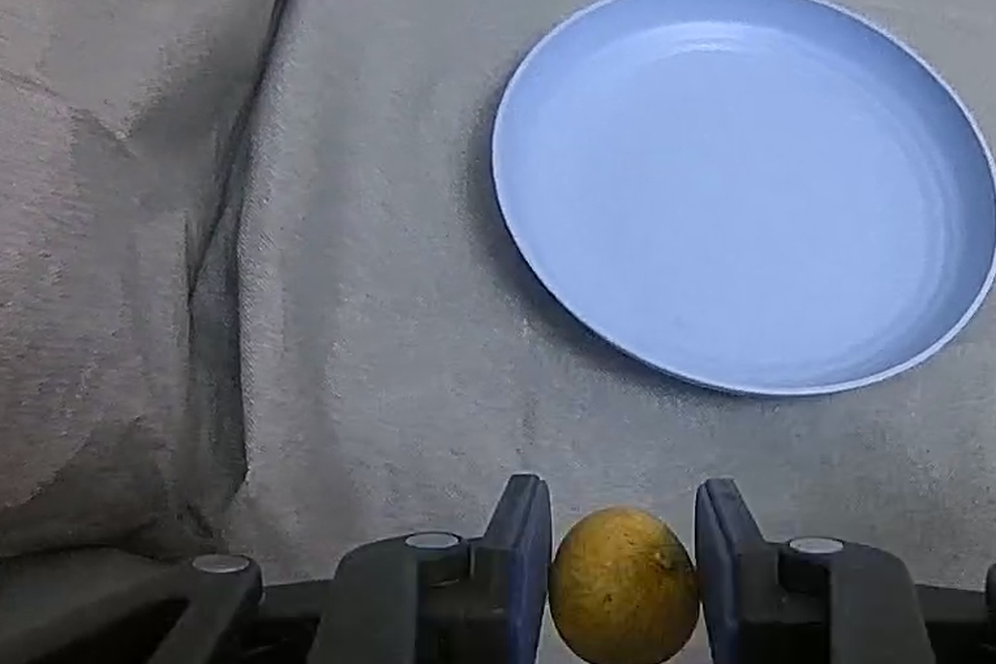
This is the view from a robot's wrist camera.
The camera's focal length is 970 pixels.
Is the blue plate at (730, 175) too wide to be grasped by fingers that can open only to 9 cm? Yes
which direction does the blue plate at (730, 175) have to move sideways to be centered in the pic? left
